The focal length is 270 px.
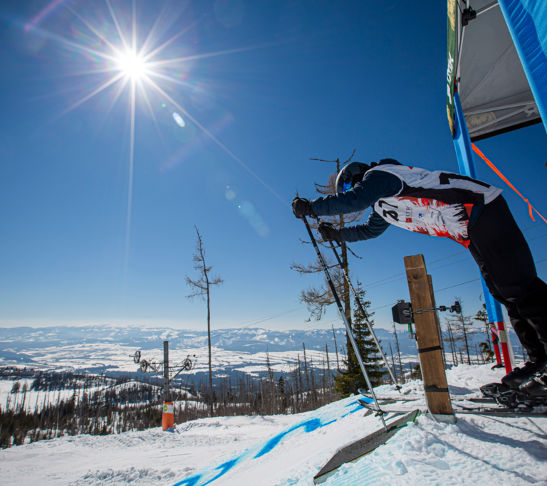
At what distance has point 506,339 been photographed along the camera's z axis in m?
4.24

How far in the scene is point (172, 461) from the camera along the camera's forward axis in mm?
4230

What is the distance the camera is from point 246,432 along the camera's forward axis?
6.20 meters

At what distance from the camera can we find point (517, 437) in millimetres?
1722

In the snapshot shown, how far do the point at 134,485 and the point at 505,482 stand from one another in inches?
160

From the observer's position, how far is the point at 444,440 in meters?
1.67

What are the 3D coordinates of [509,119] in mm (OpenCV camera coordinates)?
(6594, -3441, 7422)

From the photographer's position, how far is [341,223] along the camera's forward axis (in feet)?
36.6

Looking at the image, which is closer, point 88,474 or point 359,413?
point 359,413

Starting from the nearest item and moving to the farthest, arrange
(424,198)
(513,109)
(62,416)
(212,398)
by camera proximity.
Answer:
1. (424,198)
2. (513,109)
3. (212,398)
4. (62,416)

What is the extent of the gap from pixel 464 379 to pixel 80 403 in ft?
331

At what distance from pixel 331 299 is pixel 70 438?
8.81 meters

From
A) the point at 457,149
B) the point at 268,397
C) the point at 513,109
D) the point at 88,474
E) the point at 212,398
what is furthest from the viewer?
the point at 268,397

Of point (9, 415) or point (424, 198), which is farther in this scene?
point (9, 415)

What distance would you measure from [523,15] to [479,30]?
546cm

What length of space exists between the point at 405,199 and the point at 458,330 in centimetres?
4202

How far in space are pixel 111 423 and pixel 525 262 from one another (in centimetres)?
9206

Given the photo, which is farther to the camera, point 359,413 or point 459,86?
point 459,86

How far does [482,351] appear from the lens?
26766 millimetres

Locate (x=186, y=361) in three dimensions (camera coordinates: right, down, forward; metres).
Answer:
(-4.49, 6.12, 13.68)

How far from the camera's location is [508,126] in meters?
7.57

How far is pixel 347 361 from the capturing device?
13.8 meters

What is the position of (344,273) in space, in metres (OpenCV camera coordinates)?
(0.75, 0.32, 2.82)
